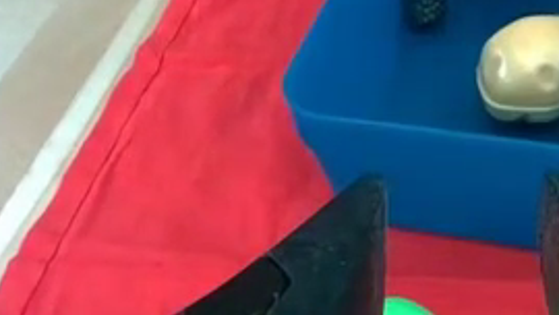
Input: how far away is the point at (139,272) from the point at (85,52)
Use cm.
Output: 14.9 cm.
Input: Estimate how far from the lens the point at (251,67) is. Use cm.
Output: 33.4 cm.
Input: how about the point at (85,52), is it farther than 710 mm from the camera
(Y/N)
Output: N.
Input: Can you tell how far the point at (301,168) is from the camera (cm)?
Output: 28.4 cm.
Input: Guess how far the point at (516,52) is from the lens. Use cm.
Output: 25.9 cm.
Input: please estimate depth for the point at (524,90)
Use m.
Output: 0.257 m.
